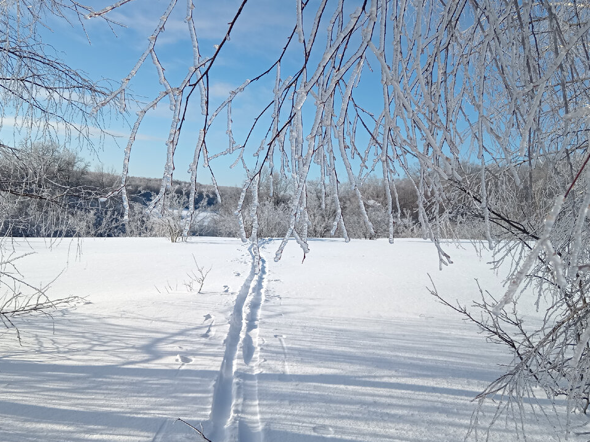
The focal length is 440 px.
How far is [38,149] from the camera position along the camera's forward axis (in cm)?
332

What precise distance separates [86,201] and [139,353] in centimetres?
145

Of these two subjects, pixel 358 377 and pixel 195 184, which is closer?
pixel 195 184

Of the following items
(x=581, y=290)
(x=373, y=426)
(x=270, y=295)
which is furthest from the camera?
(x=270, y=295)

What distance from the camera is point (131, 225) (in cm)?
1876

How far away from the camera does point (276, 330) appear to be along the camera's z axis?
16.2 feet

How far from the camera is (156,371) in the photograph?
356cm

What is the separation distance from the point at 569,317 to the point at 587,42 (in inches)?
43.2

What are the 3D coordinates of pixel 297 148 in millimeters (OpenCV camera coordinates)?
(6, -216, 1315)

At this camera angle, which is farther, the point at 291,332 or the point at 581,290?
the point at 291,332

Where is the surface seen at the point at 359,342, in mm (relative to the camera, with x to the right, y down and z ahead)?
(649, 1240, 4540)

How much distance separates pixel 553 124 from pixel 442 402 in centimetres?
200

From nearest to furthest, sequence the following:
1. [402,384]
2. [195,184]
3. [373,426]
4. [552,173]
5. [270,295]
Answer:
[195,184] < [552,173] < [373,426] < [402,384] < [270,295]

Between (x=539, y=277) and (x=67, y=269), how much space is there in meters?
9.17

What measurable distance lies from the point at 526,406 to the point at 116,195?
10.4ft

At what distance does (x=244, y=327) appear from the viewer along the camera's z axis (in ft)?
16.7

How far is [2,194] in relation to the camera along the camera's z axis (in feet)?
10.4

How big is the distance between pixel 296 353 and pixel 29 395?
217cm

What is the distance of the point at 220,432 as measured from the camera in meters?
2.69

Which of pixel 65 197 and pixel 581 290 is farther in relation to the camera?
pixel 65 197

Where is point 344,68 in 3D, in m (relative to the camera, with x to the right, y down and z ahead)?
(0.14, -0.44, 1.29)

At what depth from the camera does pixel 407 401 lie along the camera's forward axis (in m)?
3.16

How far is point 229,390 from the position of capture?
10.8 ft
